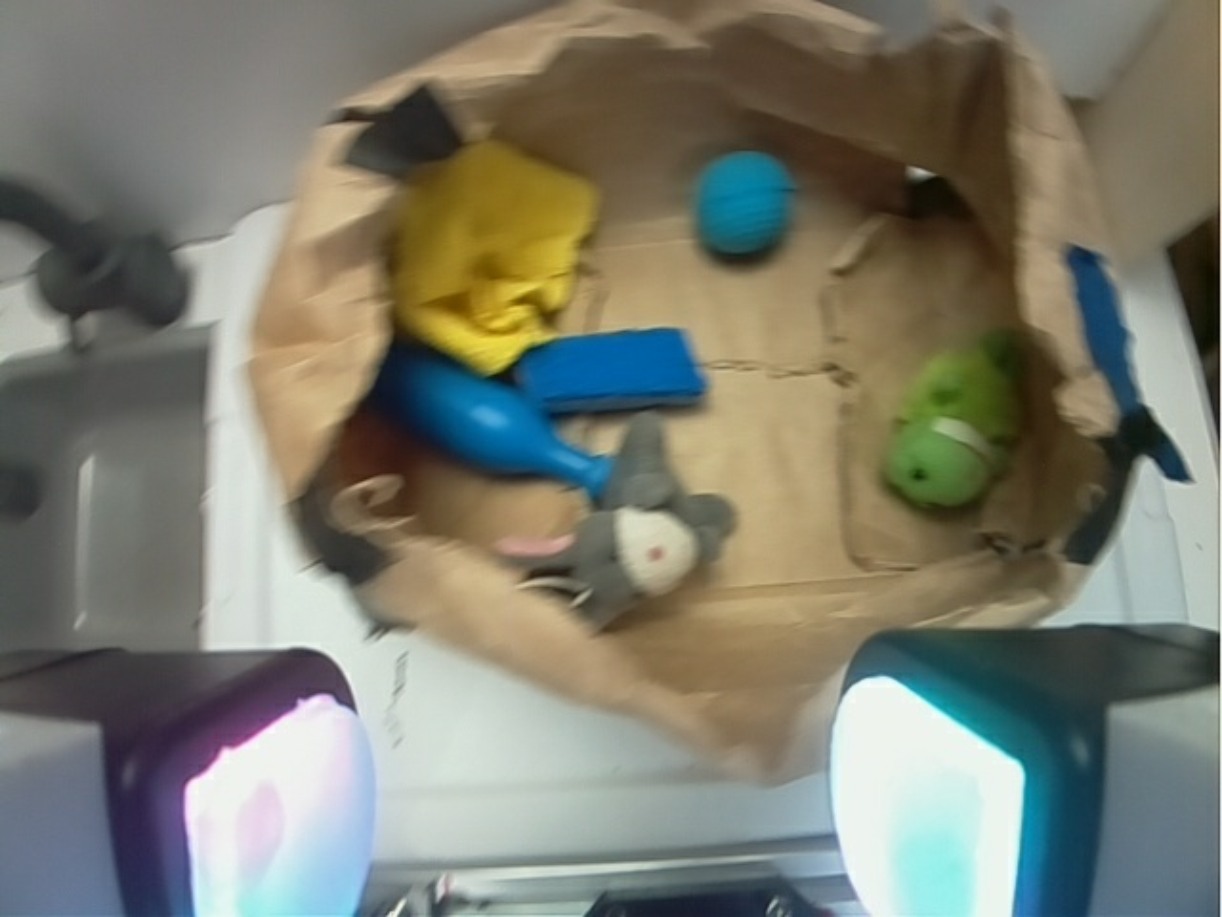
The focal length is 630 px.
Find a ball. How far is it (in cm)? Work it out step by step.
Pixel: (745, 190)
Edge pixels: (745, 151), (745, 255)
Span in the image = 255 - 151 = 104 px
Real span ~ 4.0 cm
Distance = focal length * real span / span in the image = 630 * 4.0 / 104 = 24.2 cm
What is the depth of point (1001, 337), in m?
0.24
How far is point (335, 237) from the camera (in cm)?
17.4
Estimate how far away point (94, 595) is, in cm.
34.9
